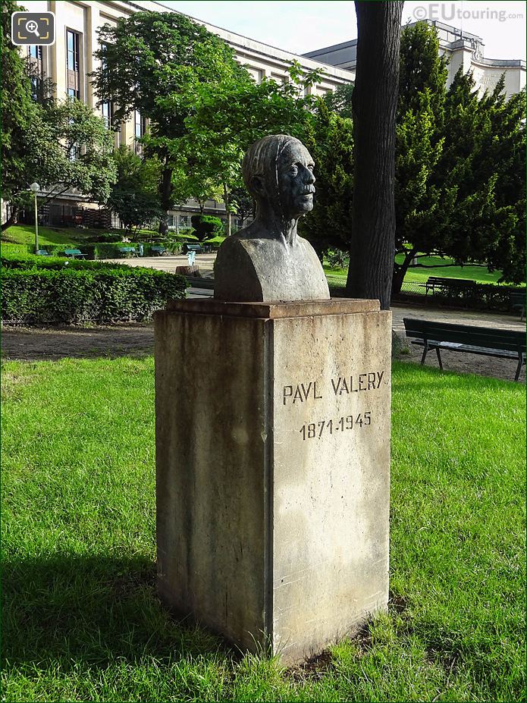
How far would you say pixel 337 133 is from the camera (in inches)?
855

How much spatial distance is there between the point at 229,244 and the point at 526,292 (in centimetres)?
1609

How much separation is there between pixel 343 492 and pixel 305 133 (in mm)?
16900

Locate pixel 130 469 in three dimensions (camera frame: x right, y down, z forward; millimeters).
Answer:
(-1121, 999, 5504)

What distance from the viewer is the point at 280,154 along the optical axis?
10.7 ft

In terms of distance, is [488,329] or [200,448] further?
[488,329]

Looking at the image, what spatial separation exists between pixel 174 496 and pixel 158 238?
42.8m

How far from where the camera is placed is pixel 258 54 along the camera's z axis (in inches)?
2419

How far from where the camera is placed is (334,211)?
2078cm

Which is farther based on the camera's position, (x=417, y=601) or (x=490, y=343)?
(x=490, y=343)

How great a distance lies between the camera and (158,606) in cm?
365

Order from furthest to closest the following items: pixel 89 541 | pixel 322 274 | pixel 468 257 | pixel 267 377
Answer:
pixel 468 257 > pixel 89 541 > pixel 322 274 > pixel 267 377

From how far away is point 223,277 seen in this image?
3.41m

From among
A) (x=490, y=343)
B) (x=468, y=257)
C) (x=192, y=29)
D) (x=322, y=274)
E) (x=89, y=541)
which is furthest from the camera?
(x=192, y=29)

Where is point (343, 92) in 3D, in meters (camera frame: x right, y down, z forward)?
(5.56, -17.93, 45.06)

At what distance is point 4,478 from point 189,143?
13105mm

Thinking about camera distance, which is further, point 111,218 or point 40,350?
point 111,218

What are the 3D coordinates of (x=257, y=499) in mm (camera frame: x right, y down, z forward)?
(-28, 680, 2996)

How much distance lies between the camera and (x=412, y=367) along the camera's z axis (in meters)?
10.3

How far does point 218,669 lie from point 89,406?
4.72m

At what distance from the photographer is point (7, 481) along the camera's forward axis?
5273 mm

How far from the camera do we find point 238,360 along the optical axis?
9.89 feet

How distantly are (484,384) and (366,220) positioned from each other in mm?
2916
